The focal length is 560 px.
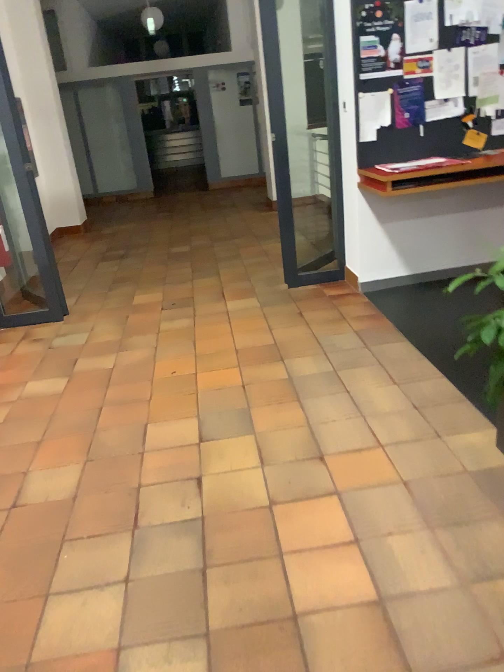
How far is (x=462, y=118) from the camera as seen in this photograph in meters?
3.71

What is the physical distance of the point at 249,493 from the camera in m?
2.12

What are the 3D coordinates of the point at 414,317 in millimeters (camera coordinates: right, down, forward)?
(1052, -71, 3568)

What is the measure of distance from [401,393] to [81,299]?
299cm

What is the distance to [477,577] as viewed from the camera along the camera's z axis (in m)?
1.65

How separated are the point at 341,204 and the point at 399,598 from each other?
10.4 ft

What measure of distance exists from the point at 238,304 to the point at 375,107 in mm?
1655

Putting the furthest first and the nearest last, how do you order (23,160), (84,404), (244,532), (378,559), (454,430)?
(23,160) → (84,404) → (454,430) → (244,532) → (378,559)

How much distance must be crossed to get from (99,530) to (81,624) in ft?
1.33

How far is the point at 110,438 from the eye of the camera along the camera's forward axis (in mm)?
2594

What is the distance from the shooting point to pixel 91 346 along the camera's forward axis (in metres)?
3.71

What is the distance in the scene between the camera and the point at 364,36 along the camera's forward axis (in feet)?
11.6

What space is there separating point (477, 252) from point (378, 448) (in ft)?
7.88

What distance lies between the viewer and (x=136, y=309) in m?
4.30

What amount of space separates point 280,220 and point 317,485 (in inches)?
99.7

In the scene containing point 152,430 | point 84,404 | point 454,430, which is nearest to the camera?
point 454,430

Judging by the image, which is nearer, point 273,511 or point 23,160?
point 273,511

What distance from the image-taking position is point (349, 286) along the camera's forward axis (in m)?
4.31

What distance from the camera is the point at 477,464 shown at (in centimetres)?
213

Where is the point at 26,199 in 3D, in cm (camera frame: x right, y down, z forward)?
(-163, -94, 405)

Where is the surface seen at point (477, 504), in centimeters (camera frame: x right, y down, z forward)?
(79, 61, 194)

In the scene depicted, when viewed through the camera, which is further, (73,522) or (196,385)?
(196,385)

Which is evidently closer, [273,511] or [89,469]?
[273,511]
